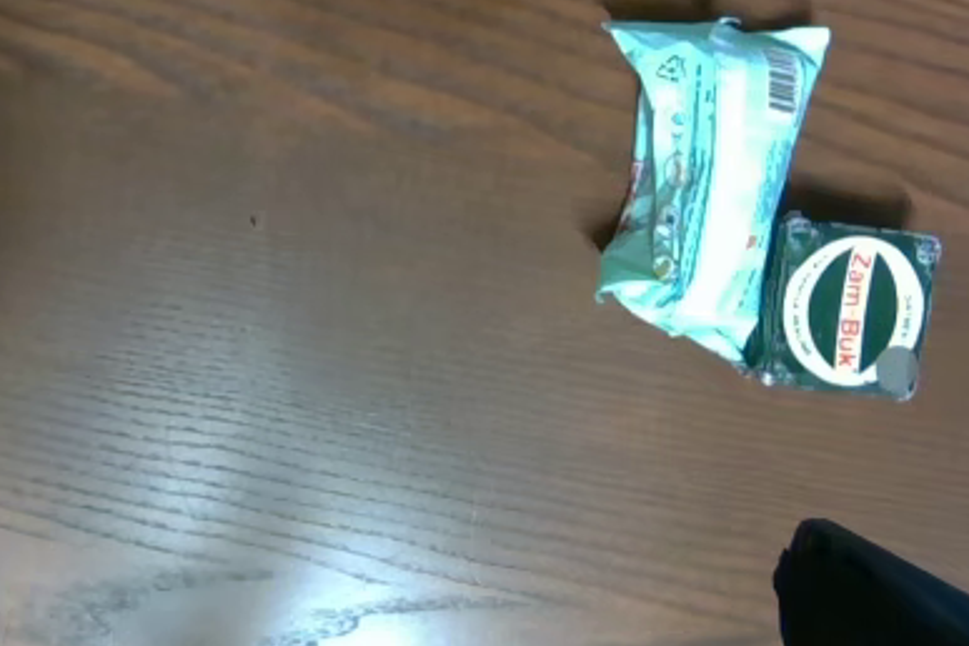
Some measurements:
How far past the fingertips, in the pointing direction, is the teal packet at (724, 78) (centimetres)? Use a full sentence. Ignoring sideways offset, the teal packet at (724, 78) is ahead of the fingertips along the approach axis by 21.0 centimetres.
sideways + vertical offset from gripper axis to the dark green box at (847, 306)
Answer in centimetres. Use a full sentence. The sideways and vertical offset from the gripper's axis to the dark green box at (847, 306) is 17.5 centimetres to the right and 6.8 centimetres down.
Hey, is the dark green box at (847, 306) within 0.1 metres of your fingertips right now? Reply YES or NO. NO
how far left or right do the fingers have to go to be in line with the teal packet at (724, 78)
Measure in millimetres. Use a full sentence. Laterally, the teal packet at (724, 78) lies away from the gripper tips by 119 millimetres to the right.
